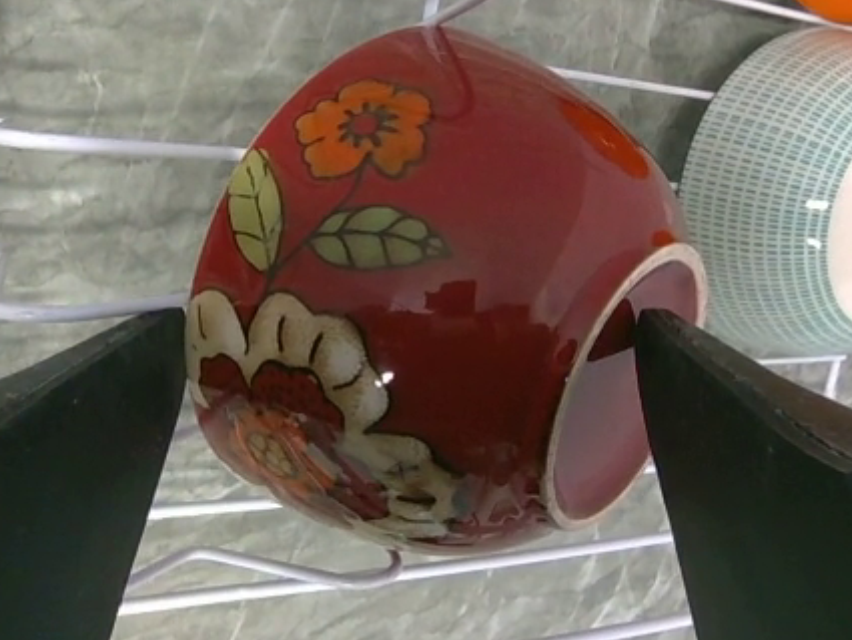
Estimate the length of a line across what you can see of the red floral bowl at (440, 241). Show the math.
Physical size ≈ 9.2 cm
Opposite edges: (345, 525), (550, 74)
Size in the image = √((550 − 345)² + (525 − 74)²) = 495 px
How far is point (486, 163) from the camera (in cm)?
13.3
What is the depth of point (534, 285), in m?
0.127
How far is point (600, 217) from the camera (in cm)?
13.5
